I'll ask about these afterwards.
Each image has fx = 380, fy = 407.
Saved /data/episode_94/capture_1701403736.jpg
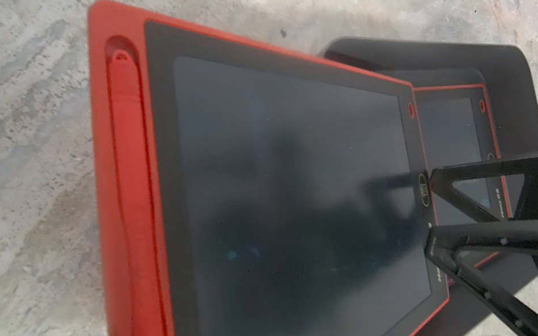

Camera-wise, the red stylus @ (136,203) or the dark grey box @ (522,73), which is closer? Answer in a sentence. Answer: Comparing the red stylus @ (136,203) and the dark grey box @ (522,73), the smaller distance from the camera belongs to the red stylus.
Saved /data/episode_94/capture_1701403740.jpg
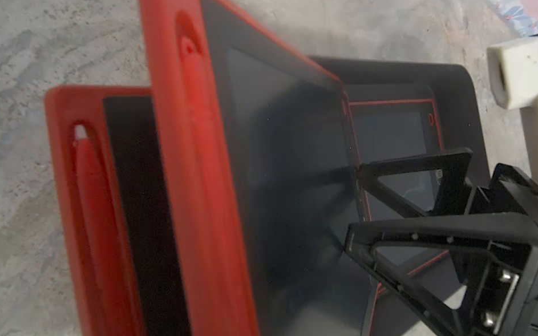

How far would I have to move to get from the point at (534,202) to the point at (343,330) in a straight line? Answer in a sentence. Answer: A straight line from the point at (534,202) to the point at (343,330) would be 0.12 m long.
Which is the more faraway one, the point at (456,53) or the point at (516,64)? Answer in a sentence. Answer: Given the point at (456,53) and the point at (516,64), the farther one from the lens is the point at (456,53).
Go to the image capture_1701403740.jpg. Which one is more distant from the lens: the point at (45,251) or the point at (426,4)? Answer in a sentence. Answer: Given the point at (45,251) and the point at (426,4), the farther one from the lens is the point at (426,4).
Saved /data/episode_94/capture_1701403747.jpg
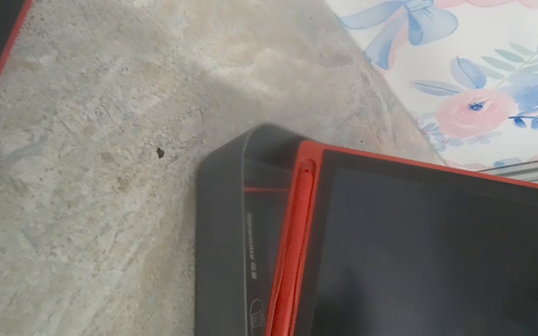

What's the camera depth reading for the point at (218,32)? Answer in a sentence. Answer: In camera coordinates, the point at (218,32) has a depth of 0.25 m.
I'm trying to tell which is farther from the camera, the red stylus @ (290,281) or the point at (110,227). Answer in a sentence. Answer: Between the point at (110,227) and the red stylus @ (290,281), the one that lies farther from the camera is the red stylus @ (290,281).
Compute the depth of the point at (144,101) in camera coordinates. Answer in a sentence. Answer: The image puts the point at (144,101) at a depth of 0.20 m.
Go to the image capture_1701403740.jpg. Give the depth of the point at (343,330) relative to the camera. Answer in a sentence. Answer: From where the picture was taken, the point at (343,330) is about 0.17 m away.
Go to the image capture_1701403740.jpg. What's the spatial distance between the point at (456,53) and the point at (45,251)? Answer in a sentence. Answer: The real-world distance between the point at (456,53) and the point at (45,251) is approximately 0.46 m.
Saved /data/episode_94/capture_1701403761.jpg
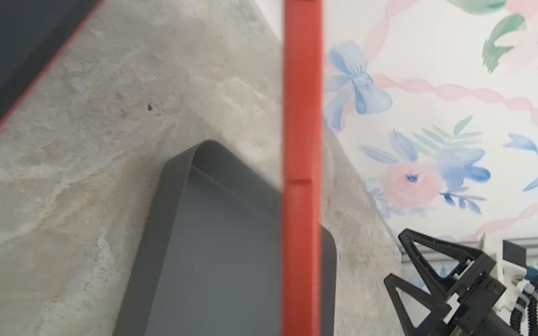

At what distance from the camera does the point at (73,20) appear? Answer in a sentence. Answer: The camera is separated from the point at (73,20) by 0.28 m.
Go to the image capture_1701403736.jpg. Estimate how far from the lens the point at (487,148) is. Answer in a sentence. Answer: The estimated depth of the point at (487,148) from the camera is 0.34 m.
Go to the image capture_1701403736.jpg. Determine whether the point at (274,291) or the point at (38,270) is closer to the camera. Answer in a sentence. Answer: Of the point at (274,291) and the point at (38,270), the camera is closer to the point at (274,291).
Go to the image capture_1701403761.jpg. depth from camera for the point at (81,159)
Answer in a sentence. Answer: By my estimate, the point at (81,159) is 0.27 m from the camera.
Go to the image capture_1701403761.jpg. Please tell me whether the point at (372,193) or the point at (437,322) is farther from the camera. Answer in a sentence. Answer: Of the pair the point at (372,193) and the point at (437,322), the one farther out is the point at (372,193).
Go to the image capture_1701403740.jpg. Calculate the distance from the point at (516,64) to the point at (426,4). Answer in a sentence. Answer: The estimated distance from the point at (426,4) to the point at (516,64) is 0.27 m.
